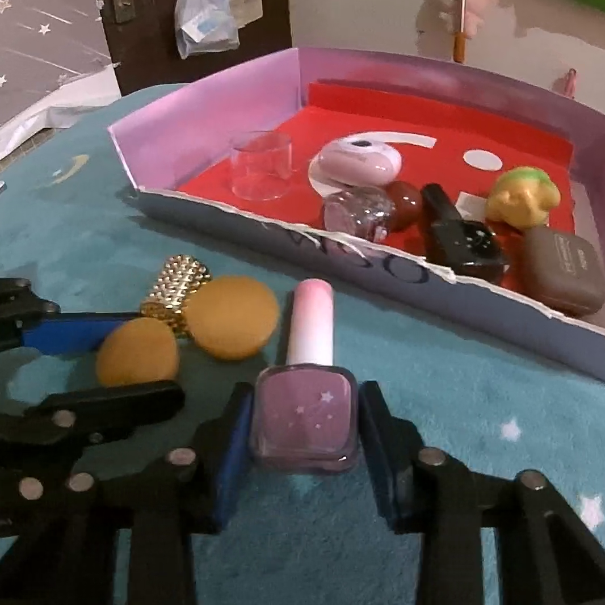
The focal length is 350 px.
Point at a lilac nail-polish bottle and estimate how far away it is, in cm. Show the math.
Pixel: (305, 402)
Edges: (259, 375), (352, 375)
Apparent span = 352 − 259 = 93 px
Physical span ≈ 3.1 cm
Distance = focal length × physical span ÷ apparent span = 350 × 3.1 ÷ 93 = 11.7 cm
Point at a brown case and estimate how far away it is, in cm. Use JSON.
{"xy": [560, 267], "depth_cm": 13.3}
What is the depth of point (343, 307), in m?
0.154
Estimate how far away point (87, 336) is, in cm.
13.0
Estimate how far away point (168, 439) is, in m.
0.121
